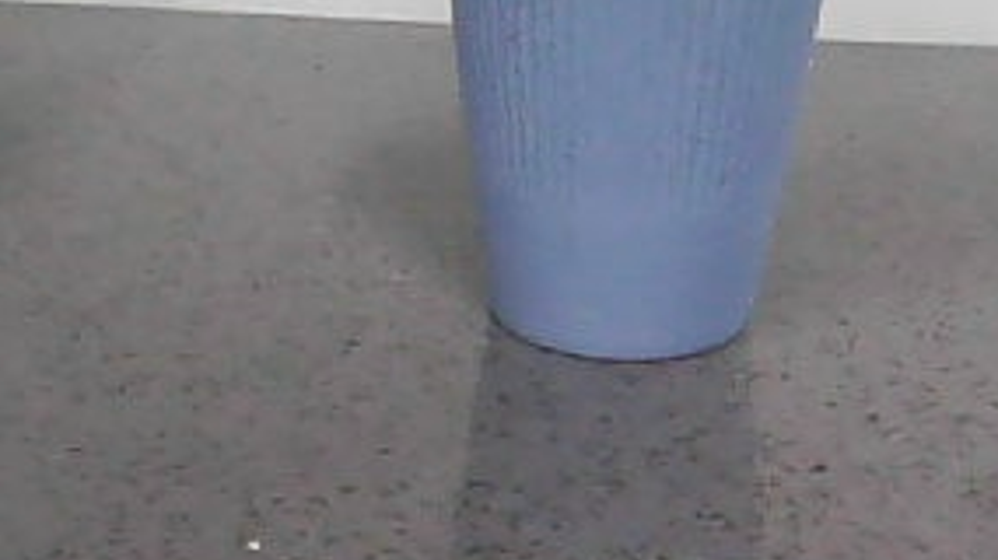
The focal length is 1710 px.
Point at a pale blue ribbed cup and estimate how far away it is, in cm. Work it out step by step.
Position in the image: (646, 47)
Opposite edges: (456, 56), (810, 56)
Span in pixels = 810 - 456 = 354 px
Real span ≈ 6.6 cm
Depth = focal length × real span / span in pixels = 1710 × 6.6 / 354 = 31.9 cm
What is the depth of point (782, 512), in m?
0.293
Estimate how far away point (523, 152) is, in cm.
31.9
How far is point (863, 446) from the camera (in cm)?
31.5
